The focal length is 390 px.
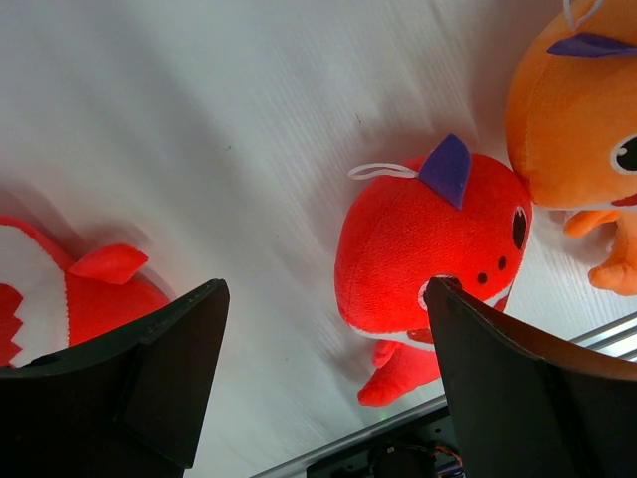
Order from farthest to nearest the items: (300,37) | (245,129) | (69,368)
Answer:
(245,129), (300,37), (69,368)

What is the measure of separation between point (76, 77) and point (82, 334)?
0.155m

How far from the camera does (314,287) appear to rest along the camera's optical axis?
1.015ft

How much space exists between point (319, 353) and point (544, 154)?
23.5cm

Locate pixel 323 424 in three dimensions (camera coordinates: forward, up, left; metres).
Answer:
(0.389, -0.186, -0.005)

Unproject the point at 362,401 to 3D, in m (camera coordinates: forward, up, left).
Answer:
(0.301, -0.126, -0.034)

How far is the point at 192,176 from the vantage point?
0.861 ft

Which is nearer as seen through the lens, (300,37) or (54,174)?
(300,37)

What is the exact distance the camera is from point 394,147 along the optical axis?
0.259 meters

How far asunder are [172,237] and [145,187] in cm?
4.0

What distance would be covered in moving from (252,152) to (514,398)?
0.709ft

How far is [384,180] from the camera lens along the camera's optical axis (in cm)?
21.4

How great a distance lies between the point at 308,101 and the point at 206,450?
35.9 centimetres

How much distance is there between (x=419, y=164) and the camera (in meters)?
0.208

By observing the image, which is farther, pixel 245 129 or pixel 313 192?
pixel 313 192

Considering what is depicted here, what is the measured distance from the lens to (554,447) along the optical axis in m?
0.066

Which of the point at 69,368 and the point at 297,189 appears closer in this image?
the point at 69,368

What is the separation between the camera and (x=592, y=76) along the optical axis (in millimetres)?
168

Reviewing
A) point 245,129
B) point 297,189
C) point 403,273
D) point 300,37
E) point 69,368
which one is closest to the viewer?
point 69,368

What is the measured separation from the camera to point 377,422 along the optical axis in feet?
1.281

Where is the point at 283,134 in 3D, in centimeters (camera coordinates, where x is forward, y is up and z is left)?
(25.2, 6.8, 2.3)

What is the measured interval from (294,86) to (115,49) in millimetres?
105

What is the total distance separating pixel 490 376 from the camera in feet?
0.295
